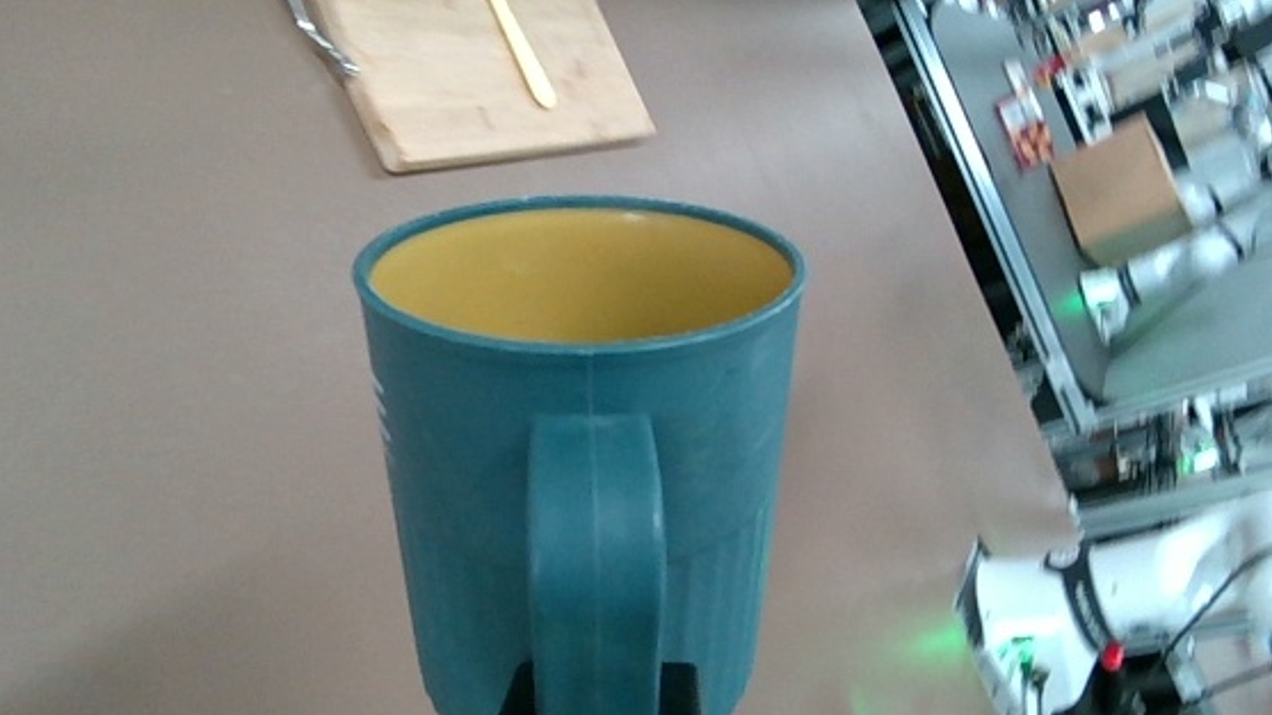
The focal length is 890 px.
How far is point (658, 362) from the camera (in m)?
0.127
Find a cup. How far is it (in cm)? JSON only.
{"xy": [578, 357], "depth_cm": 12.4}
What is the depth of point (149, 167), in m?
0.428
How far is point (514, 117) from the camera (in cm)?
65.4
